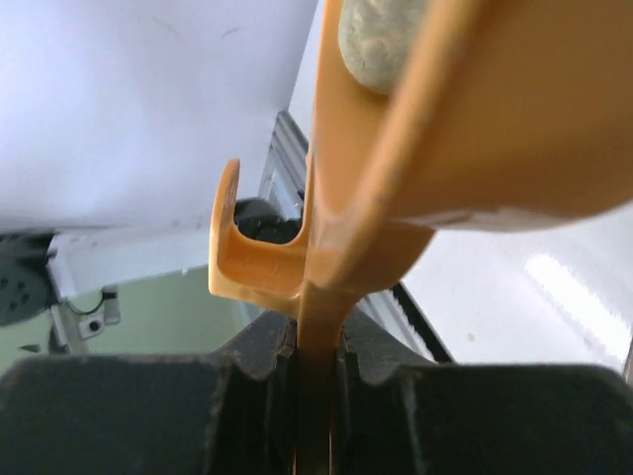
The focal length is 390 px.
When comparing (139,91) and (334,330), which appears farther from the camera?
(139,91)

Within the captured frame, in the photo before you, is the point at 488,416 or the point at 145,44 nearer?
the point at 488,416

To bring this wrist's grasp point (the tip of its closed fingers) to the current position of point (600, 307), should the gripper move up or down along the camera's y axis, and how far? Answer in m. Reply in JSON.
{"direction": "down", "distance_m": 0.029}

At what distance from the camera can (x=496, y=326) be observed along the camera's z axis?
1.049 ft

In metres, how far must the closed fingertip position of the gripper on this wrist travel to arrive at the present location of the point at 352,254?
0.078

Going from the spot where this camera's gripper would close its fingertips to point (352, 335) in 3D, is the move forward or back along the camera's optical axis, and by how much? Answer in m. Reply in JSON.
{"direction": "back", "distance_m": 0.059}

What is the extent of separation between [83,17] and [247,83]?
0.820ft

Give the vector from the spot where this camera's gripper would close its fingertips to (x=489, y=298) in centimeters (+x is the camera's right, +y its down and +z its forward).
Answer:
(14.5, 3.5, 17.6)

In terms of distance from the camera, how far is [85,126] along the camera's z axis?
620 mm

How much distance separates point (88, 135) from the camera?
0.631m

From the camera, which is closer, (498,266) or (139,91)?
(498,266)

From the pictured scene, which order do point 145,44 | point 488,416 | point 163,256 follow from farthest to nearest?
point 145,44 → point 163,256 → point 488,416

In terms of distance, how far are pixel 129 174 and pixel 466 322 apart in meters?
0.629

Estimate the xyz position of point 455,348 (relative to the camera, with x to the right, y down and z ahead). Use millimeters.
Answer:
(127, 104, 359)

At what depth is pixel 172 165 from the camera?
0.725 meters

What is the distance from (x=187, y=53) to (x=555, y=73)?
0.661 meters

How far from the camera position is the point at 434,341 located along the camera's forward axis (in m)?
0.383

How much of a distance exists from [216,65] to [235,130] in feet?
0.406

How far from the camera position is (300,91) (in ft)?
2.118

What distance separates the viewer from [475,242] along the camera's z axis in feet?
1.101

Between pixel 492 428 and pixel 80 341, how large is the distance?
3.051 ft

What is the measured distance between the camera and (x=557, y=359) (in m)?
0.274

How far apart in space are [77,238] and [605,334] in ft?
1.563

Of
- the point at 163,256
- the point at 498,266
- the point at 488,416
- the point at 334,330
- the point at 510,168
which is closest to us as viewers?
the point at 488,416

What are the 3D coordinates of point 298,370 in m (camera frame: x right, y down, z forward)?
(-0.005, 0.031, 0.089)

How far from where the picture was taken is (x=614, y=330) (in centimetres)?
24.2

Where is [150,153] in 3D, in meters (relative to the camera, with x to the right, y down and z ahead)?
(-0.305, -0.151, 0.694)
